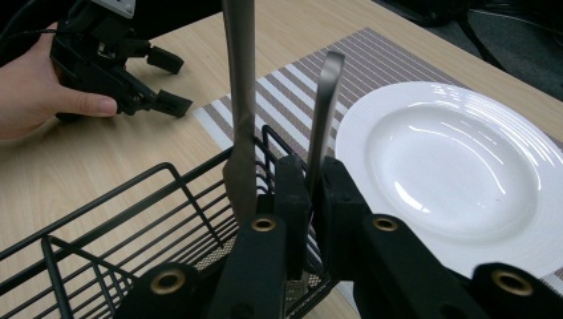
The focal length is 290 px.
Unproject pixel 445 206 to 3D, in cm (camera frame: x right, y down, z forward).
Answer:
(15.1, 4.4, 26.4)

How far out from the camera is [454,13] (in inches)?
58.54

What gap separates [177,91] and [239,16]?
286 millimetres

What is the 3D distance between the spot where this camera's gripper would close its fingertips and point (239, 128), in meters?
0.047

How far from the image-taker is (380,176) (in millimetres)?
280

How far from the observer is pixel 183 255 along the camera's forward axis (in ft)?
0.778

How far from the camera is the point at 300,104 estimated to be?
34.9 centimetres

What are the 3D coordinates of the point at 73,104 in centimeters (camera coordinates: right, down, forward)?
(-19.3, -5.1, 26.7)

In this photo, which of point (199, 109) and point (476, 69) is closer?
point (199, 109)

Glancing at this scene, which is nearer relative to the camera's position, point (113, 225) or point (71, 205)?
point (113, 225)

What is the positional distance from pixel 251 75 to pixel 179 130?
0.744 feet

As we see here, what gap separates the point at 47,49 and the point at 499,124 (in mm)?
445

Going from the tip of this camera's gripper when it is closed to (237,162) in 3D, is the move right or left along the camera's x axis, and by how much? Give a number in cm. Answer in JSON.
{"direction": "left", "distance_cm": 3.3}

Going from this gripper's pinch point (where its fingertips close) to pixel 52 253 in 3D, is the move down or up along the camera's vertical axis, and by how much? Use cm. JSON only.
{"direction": "down", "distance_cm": 2.9}

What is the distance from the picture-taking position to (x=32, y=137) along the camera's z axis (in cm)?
32.2

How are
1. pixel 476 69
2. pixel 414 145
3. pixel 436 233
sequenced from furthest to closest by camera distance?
pixel 476 69 → pixel 414 145 → pixel 436 233

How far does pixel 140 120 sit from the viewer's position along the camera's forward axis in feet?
1.103

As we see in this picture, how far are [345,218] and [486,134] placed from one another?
297 millimetres

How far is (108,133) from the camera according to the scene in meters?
0.325

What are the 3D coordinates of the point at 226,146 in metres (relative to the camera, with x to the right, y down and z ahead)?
(-0.059, -0.013, 0.314)

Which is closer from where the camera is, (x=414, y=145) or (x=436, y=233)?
(x=436, y=233)

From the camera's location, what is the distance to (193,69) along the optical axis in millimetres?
388

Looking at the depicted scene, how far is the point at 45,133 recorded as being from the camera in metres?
0.325

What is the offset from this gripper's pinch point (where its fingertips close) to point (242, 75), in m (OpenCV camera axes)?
(-0.025, -0.042, 0.010)

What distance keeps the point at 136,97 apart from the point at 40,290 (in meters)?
0.183

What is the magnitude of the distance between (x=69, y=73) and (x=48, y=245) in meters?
0.219

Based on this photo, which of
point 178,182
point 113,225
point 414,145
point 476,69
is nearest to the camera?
point 113,225
